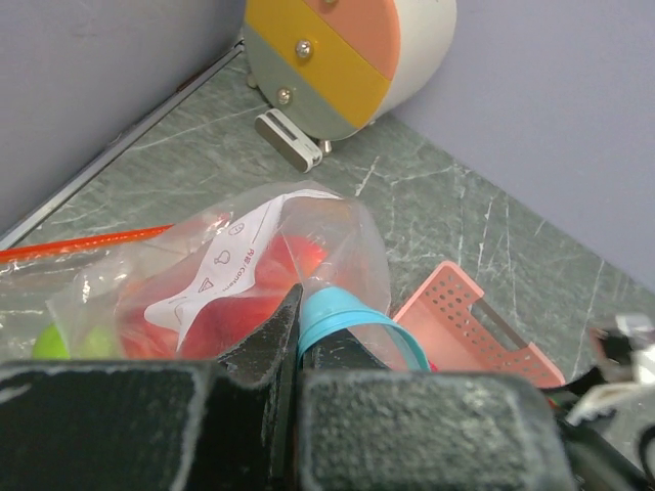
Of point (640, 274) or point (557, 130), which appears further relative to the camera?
point (640, 274)

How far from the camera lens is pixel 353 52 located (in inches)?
18.28

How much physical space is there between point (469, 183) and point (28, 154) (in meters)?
0.64

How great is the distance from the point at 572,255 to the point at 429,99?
39.8 centimetres

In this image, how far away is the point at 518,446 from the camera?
1.20 inches

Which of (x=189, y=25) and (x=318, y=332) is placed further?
(x=189, y=25)

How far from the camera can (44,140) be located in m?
0.39

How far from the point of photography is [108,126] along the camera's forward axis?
1.566 ft

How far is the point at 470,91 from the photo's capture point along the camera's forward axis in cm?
64.6

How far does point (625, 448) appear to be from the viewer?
0.58 metres

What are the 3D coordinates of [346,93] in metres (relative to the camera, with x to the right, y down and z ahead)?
(0.025, -0.193, 0.500)

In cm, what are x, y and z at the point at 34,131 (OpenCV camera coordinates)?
(-27.3, -10.9, 36.9)

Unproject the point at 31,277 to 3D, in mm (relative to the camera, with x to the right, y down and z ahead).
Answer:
(-281, 28, 377)

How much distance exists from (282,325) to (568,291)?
733 mm

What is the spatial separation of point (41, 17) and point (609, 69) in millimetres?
661

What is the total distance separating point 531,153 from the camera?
2.246ft

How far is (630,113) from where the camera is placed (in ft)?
1.89

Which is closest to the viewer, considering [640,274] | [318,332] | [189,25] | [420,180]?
[318,332]

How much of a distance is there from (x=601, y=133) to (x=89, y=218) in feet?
2.36

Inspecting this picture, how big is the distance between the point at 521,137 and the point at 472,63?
0.503ft

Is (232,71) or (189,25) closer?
(189,25)

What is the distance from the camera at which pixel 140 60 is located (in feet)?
1.51

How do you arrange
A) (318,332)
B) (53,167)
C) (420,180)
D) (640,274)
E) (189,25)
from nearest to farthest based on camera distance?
(318,332)
(53,167)
(189,25)
(420,180)
(640,274)
